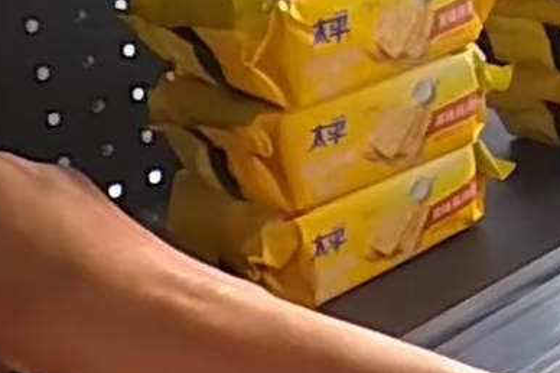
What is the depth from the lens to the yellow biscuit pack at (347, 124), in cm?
46.5
